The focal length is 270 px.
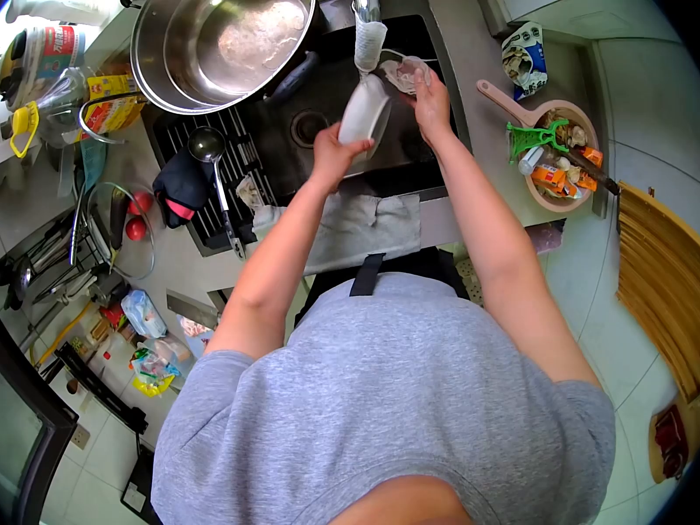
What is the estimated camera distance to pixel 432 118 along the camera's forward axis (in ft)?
1.121

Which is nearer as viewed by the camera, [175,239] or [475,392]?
[475,392]

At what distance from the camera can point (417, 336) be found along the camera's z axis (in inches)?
9.34

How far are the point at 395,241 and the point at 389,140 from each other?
0.388m

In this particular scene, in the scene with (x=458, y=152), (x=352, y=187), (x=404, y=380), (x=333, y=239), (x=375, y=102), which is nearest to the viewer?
(x=404, y=380)

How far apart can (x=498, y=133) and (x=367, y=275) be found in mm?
399

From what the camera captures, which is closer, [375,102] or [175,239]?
[375,102]

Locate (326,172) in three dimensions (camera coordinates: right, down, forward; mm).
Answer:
(-35, -139, 396)

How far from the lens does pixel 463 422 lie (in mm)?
166

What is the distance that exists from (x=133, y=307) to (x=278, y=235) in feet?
2.233

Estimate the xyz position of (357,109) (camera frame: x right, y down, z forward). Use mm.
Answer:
(15, -250, 388)

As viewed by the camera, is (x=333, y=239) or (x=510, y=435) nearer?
(x=510, y=435)

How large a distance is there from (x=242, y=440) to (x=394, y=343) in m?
0.150

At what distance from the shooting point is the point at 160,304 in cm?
72.0

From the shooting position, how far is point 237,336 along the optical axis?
0.280 m

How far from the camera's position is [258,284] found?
1.155ft

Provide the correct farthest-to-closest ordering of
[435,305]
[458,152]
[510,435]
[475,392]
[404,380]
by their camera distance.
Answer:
[458,152]
[435,305]
[404,380]
[475,392]
[510,435]

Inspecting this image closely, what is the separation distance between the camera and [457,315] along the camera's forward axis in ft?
0.810

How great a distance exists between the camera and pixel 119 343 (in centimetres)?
66.2

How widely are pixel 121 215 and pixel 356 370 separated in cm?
65.9

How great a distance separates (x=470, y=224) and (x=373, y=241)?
0.823ft

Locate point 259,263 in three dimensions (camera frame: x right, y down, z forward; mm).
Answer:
(-127, 2, 363)

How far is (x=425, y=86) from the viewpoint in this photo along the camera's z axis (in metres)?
0.341
